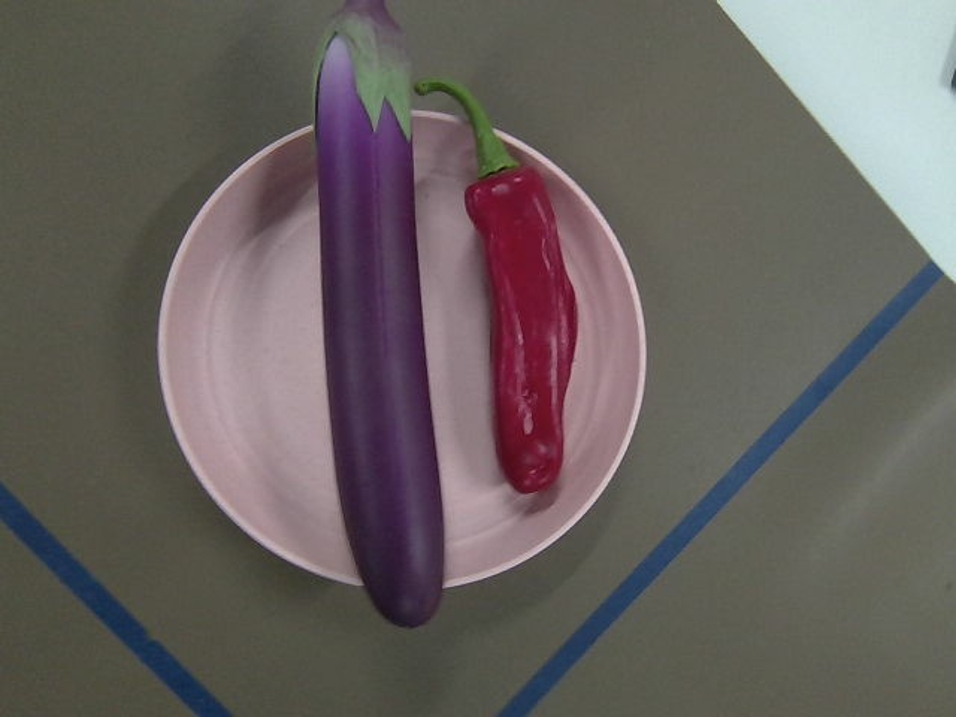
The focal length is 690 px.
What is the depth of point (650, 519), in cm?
32.1
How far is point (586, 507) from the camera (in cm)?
28.6
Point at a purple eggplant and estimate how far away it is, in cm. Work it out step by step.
Position in the image: (377, 369)
Edges: (324, 317), (422, 310)
Size in pixels = sqrt((422 - 324)^2 + (317 - 310)^2) = 98 px
Real size: about 3.7 cm
Depth = focal length * real size / size in pixels = 690 * 3.7 / 98 = 26.1 cm
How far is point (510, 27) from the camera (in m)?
0.329
